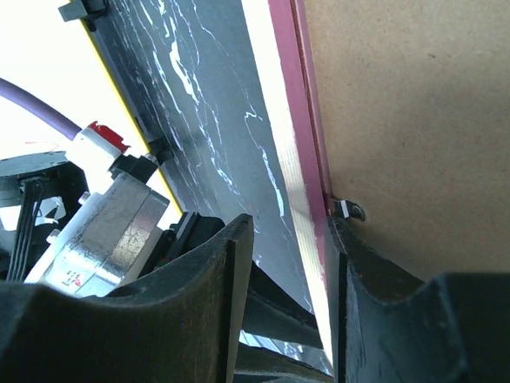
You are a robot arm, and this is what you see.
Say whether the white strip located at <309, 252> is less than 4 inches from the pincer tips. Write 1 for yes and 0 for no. 1
